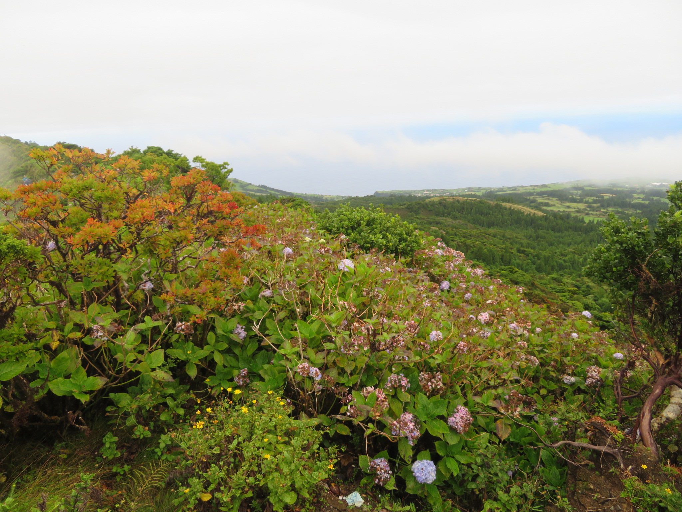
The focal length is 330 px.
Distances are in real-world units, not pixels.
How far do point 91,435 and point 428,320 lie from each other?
10.2 ft

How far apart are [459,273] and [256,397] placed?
5.97 metres

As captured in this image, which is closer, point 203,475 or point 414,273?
point 203,475

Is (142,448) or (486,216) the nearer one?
(142,448)

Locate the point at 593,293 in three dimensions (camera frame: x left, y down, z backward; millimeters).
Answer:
(-12074, 1791, -15711)

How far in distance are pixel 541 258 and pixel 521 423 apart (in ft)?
85.8

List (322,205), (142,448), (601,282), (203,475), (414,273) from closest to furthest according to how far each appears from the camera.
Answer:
(203,475) → (142,448) → (601,282) → (414,273) → (322,205)

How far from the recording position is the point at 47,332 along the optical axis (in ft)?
8.66

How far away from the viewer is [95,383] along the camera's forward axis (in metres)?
2.24

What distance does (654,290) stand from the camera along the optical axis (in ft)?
11.0

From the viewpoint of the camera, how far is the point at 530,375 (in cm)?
371

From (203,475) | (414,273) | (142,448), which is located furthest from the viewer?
(414,273)

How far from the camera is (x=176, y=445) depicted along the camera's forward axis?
2582mm

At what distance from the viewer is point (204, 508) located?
206 centimetres

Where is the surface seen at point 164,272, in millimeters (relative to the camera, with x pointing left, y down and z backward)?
(1728, 164, -3209)

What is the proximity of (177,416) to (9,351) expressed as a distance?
1.29 m

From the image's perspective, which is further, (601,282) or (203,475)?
(601,282)

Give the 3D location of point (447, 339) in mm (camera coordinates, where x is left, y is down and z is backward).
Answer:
(-982, 770, -3033)

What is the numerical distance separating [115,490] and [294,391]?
1.35 m

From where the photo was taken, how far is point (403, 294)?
12.4ft

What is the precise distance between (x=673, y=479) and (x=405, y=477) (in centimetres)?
194

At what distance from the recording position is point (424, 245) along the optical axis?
31.0ft

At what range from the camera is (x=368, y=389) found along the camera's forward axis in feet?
8.27
